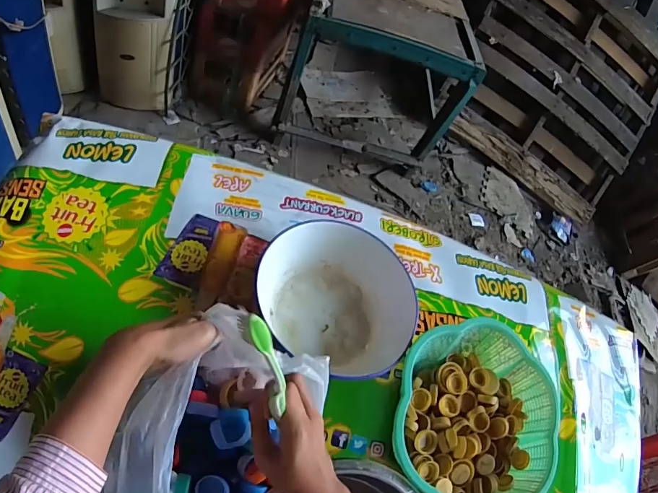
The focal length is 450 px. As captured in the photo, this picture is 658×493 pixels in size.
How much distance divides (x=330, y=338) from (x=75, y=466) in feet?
1.244

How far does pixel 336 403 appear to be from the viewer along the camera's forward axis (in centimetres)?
60.6

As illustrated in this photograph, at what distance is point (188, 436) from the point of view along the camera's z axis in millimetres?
392

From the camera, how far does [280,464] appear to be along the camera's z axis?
33.4cm

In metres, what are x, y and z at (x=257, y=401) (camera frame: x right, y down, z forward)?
(-0.061, 0.136, 0.369)

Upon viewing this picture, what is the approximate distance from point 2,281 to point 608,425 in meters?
1.027

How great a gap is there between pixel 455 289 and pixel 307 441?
0.429 m

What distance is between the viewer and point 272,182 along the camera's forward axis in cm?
69.6

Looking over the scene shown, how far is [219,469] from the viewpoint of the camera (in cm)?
38.9

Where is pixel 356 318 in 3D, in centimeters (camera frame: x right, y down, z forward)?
(3.8, 9.8, 60.8)

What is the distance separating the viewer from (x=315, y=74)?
216.0 centimetres

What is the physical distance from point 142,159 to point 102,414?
1.542 feet

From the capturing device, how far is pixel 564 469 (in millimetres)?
604

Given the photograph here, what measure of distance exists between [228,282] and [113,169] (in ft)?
0.870

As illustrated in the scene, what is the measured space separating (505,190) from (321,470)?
208.5 centimetres

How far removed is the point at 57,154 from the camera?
2.006 feet

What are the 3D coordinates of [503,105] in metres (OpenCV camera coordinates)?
(0.910, -0.743, 2.089)

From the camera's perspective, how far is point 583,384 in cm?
69.5
